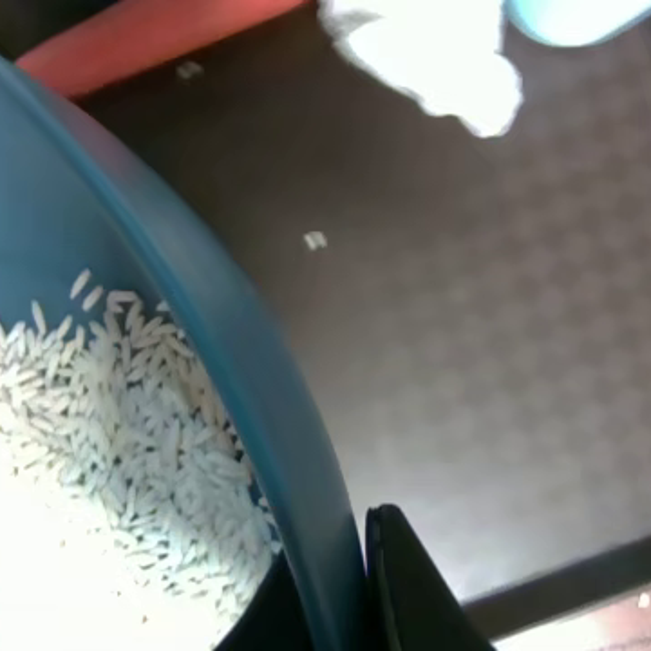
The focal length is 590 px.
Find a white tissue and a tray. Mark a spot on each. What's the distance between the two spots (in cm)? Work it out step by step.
White tissue: pixel (424, 44), depth ~ 21.8 cm
Tray: pixel (516, 281), depth ~ 24.5 cm
Difference in the image plane ~ 9.6 cm
Depth difference = 24.5 - 21.8 = 2.7 cm
Total distance = sqrt(difference in the image plane**2 + depth difference**2) = sqrt(9.6**2 + 2.7**2) = 10.0 cm
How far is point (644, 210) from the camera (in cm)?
24.5
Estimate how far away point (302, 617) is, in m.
0.060
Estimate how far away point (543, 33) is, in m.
0.230
